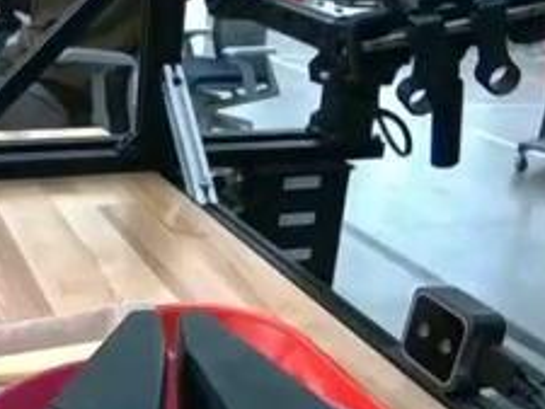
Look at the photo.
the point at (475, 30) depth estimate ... 0.79 m
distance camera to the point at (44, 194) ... 0.72 m
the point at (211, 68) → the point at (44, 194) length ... 2.85 m
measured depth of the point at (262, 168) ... 0.87 m
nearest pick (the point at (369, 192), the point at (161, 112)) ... the point at (161, 112)
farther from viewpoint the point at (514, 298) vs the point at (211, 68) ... the point at (211, 68)
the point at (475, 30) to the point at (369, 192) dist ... 2.54 m
